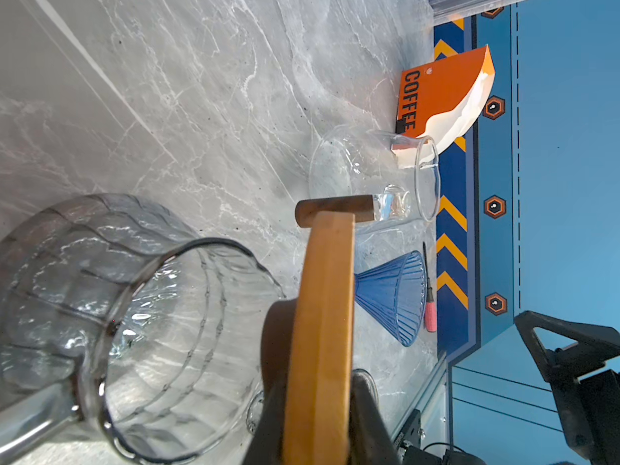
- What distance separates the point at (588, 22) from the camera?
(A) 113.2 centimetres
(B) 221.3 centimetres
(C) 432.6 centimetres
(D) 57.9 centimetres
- (D) 57.9 centimetres
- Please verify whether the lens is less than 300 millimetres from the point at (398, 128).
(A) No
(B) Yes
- (A) No
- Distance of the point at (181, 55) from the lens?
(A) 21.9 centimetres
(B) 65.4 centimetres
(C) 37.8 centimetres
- (A) 21.9 centimetres
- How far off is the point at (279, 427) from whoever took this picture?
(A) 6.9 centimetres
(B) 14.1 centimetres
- (A) 6.9 centimetres
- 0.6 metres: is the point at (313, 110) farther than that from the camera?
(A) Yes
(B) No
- (B) No
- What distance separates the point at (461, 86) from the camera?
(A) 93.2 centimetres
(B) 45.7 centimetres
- (B) 45.7 centimetres
